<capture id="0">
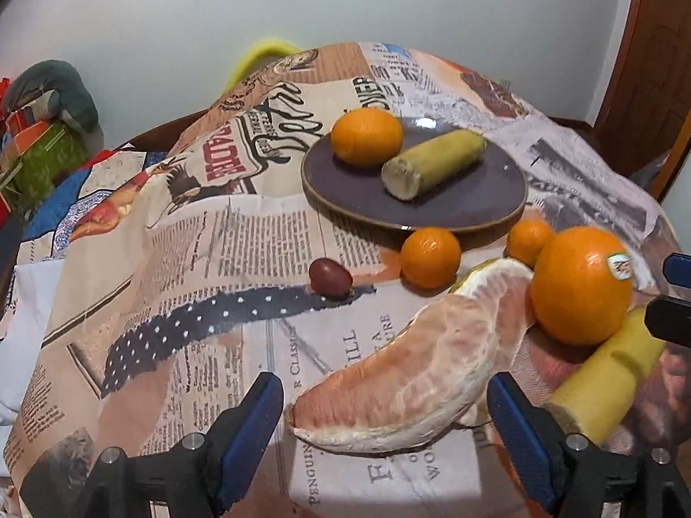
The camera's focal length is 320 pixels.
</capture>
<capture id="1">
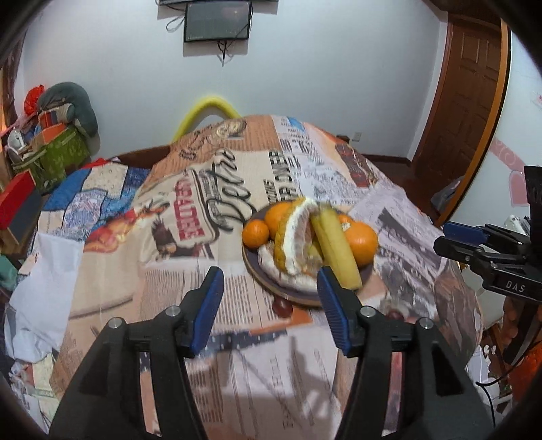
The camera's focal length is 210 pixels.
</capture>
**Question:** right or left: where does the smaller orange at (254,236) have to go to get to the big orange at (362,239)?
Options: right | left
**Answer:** right

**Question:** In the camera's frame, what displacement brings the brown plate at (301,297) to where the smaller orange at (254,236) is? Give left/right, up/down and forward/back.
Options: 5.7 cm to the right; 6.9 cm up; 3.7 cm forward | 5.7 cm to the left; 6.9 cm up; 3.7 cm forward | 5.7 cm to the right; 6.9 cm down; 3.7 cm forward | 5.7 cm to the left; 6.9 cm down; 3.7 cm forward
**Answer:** 5.7 cm to the left; 6.9 cm up; 3.7 cm forward

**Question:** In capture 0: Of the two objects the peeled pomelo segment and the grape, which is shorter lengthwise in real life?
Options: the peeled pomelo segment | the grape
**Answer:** the grape

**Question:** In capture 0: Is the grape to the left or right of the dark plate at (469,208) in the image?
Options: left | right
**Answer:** left

